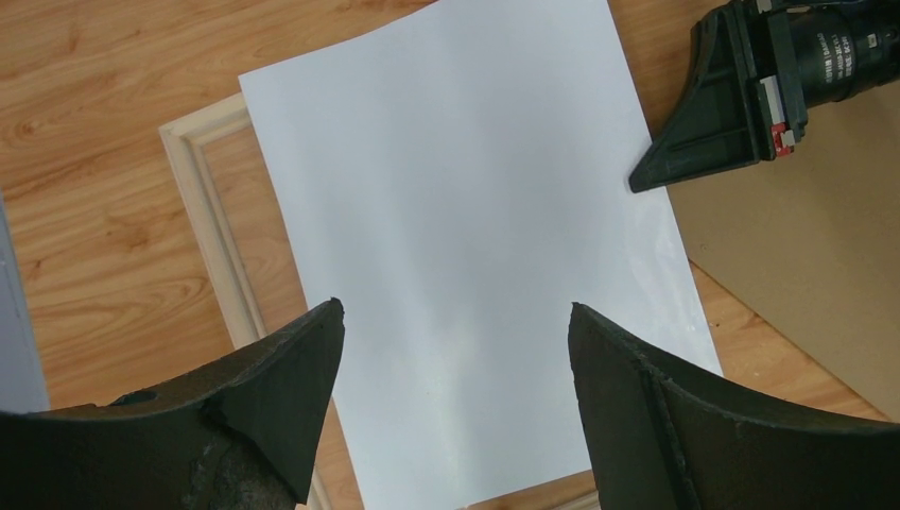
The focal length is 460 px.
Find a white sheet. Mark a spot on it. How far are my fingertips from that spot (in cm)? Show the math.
Where the fingertips would meet: at (453, 313), depth ≈ 14.9 cm
White sheet: at (454, 138), depth ≈ 36.6 cm
Ahead = object depth - fingertip depth = 36.6 - 14.9 = 21.7 cm
Right of the fingertips ≈ -0.1 cm
Down from the fingertips ≈ -11.3 cm
Distance = √(ahead² + right² + down²) = √(21.7² + (-0.1)² + (-11.3)²) = 24.5 cm
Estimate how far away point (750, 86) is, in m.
0.28
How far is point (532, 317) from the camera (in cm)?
38.1
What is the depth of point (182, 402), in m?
0.07
